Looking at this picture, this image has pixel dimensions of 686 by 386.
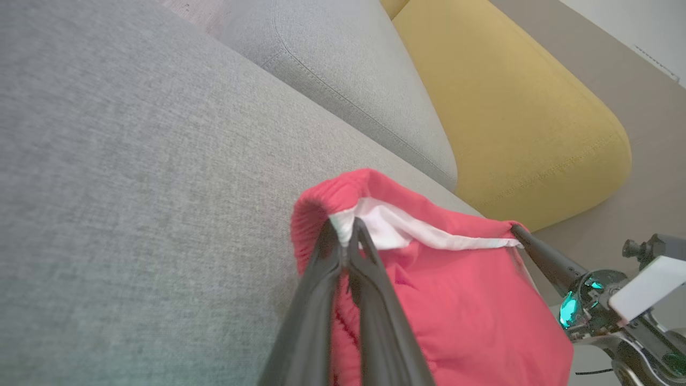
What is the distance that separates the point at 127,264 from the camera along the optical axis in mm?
89

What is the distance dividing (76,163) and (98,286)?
4.8 cm

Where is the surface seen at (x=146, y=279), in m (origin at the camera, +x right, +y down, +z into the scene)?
(-0.070, 0.026, 0.091)

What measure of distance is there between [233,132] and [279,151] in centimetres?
3.3

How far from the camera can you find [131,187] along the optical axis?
0.336 feet

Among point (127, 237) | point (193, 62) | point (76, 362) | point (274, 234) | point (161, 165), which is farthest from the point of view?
point (193, 62)

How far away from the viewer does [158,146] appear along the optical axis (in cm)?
12.1

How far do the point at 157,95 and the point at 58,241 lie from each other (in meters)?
0.091

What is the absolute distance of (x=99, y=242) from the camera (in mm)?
86

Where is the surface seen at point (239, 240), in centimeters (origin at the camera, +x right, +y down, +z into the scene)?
(-5.0, 1.7, 12.5)

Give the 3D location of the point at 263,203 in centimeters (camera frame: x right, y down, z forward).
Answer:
(-4.5, -0.1, 14.7)

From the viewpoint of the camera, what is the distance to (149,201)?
10.5cm

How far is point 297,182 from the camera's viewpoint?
17.9cm

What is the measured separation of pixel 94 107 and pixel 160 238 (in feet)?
0.219

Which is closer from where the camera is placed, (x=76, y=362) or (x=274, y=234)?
(x=76, y=362)

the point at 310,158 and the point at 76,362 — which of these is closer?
the point at 76,362

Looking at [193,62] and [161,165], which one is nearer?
[161,165]

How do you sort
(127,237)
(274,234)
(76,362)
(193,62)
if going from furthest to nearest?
1. (193,62)
2. (274,234)
3. (127,237)
4. (76,362)

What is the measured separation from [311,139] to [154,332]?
0.174 meters

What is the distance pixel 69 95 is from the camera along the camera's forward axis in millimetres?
103

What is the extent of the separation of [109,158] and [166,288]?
5.8 cm

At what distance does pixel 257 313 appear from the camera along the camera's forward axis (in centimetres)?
11.3

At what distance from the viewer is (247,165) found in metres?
0.154
